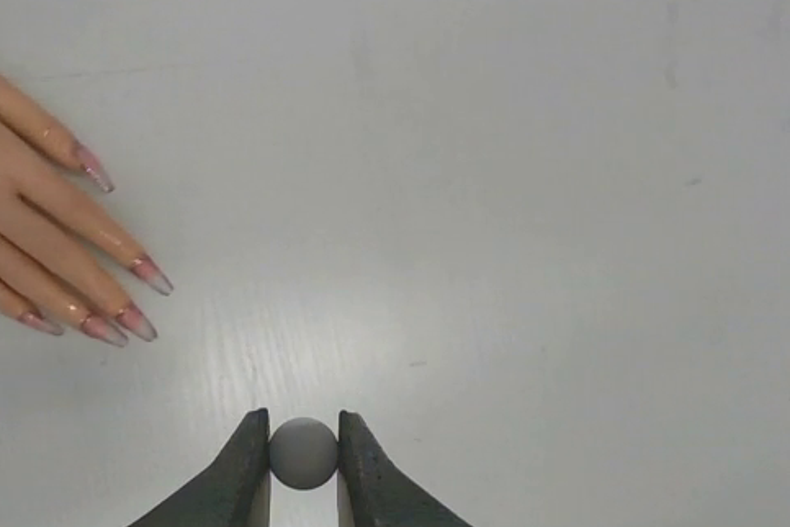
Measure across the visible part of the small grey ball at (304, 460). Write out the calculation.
Actual size ≈ 1.5 cm
Edge pixels: (304, 418), (304, 490)
Size in pixels = 490 - 418 = 72 px
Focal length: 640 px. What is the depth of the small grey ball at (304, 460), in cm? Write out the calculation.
Distance = focal length × actual size / size in pixels = 640 × 1.5 / 72 = 13.3 cm
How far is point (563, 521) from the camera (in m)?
0.40
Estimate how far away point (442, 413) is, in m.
0.37
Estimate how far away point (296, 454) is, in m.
0.13
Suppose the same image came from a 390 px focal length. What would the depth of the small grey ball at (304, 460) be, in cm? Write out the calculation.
Distance = focal length × actual size / size in pixels = 390 × 1.5 / 72 = 8.1 cm
